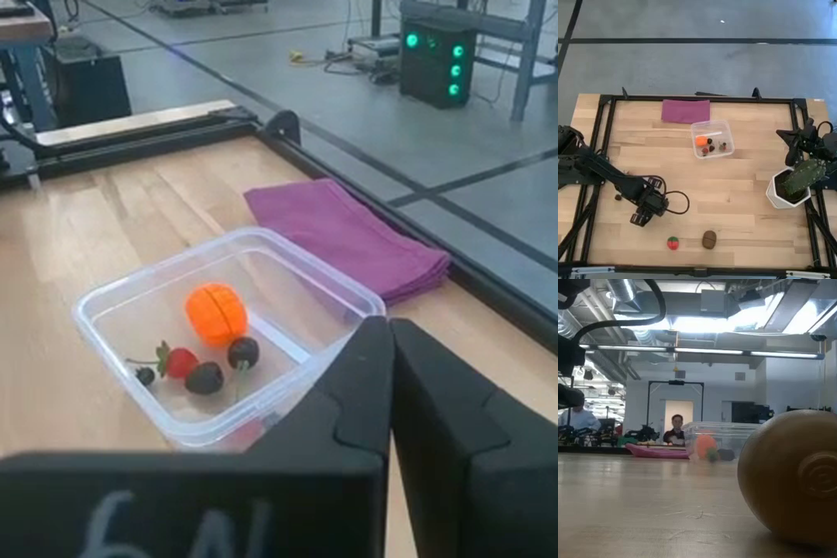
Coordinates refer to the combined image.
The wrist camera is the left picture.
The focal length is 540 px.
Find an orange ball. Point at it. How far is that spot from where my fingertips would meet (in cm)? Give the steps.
Where the fingertips would meet: pixel (392, 348), depth ≈ 10.9 cm
Orange ball: pixel (218, 312), depth ≈ 41.1 cm
Ahead = object depth − fingertip depth = 41.1 − 10.9 = 30.2 cm
Right of the fingertips ≈ -10.3 cm
Down from the fingertips ≈ 2.5 cm
Straight-line distance = √(ahead² + right² + down²) = √(30.2² + (-10.3)² + 2.5²) = 32.0 cm
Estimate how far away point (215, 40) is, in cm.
498.4
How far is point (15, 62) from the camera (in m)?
1.751
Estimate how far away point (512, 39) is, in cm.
315.8
